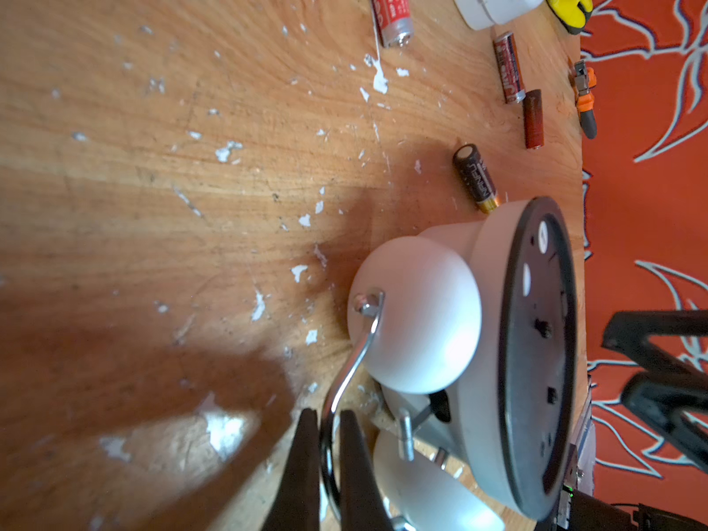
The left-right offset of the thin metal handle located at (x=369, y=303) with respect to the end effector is 0.010 metres to the right.
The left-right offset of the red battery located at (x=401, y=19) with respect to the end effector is 0.027 metres to the right.
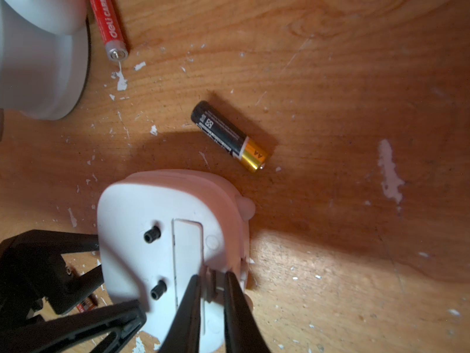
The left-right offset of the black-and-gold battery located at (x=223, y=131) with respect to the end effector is 0.004 metres to the right.
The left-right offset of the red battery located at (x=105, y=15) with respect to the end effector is 0.073 metres to the left.
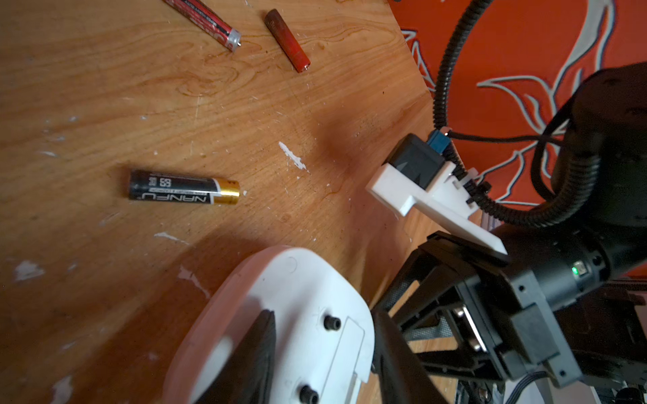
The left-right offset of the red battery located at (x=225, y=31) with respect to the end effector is 0.069 metres to the left.
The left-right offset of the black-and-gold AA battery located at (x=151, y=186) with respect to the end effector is 0.081 metres to the left.
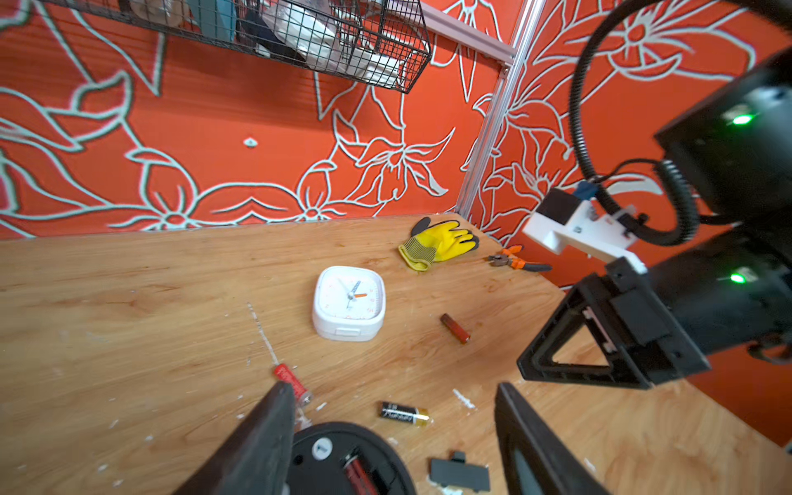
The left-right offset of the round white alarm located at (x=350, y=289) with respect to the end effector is 0.068 metres to the left.
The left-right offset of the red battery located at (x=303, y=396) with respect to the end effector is 0.094 metres to the left.
